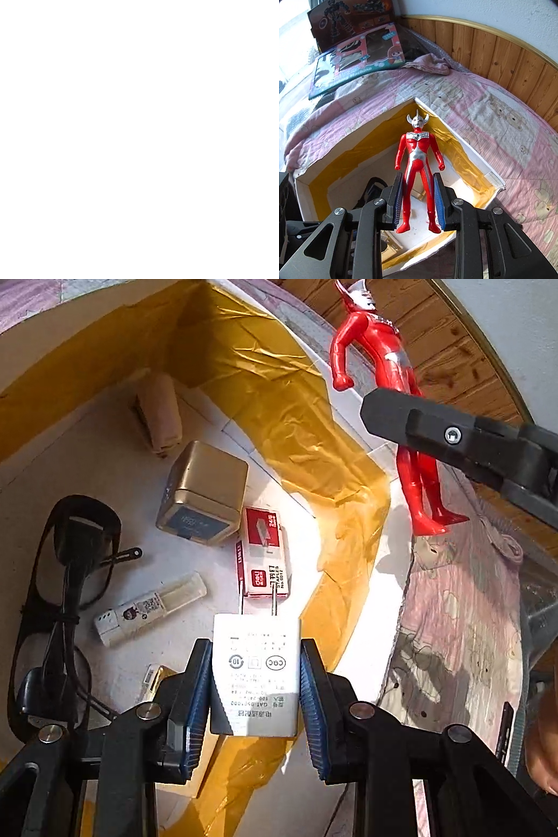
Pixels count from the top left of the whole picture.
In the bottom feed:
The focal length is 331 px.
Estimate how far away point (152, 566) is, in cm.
21.9
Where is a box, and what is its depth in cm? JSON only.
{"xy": [50, 333], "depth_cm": 10.7}
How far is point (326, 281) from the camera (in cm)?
38.8
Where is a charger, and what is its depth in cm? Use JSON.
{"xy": [257, 682], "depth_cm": 10.4}
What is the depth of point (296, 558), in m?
0.29
